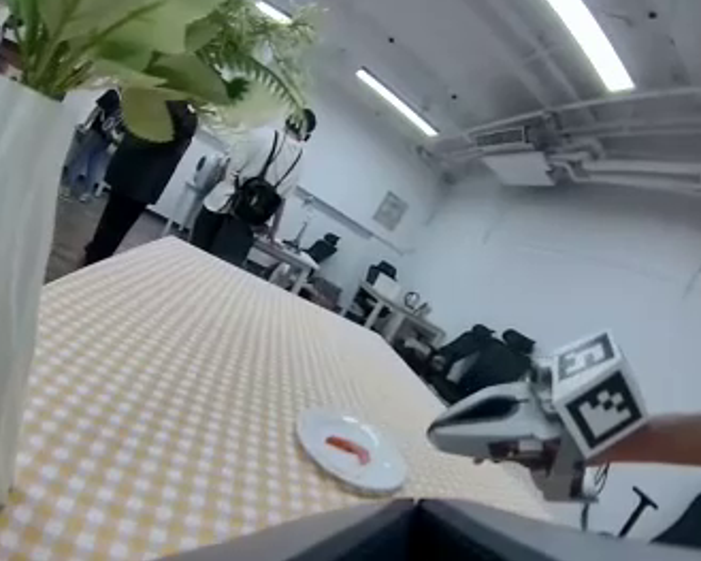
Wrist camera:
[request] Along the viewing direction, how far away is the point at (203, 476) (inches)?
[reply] 9.0 inches
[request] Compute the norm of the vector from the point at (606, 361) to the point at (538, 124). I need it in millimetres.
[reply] 3722 millimetres
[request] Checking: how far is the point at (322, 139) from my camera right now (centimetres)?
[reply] 484.5 centimetres
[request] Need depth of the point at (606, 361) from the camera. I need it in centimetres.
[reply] 19.4 centimetres
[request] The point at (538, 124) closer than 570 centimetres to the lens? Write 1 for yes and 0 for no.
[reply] 1
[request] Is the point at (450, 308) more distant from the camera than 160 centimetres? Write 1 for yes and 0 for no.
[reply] 1
